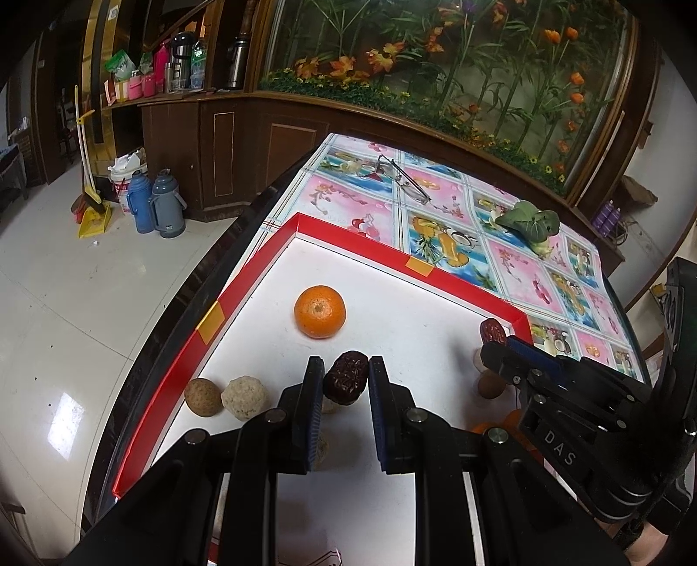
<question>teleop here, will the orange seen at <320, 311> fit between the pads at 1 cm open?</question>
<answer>No.</answer>
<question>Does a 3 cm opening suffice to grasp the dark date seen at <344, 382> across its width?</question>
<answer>Yes.</answer>
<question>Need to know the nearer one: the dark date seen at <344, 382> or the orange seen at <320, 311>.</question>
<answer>The dark date.</answer>
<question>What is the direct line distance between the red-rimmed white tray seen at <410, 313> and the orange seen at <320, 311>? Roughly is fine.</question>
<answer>9 cm.</answer>
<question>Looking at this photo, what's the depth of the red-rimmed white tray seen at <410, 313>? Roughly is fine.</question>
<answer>22 cm.</answer>
